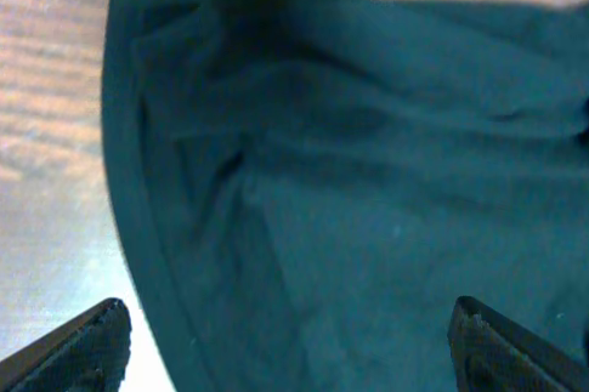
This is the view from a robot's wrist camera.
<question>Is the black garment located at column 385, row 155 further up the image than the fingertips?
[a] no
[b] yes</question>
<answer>[b] yes</answer>
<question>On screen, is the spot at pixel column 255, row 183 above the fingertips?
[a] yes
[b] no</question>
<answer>[a] yes</answer>
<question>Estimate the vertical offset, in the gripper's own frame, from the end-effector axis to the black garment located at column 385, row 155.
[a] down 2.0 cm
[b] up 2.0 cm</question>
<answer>[a] down 2.0 cm</answer>
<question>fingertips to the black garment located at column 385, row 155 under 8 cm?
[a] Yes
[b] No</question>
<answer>[b] No</answer>
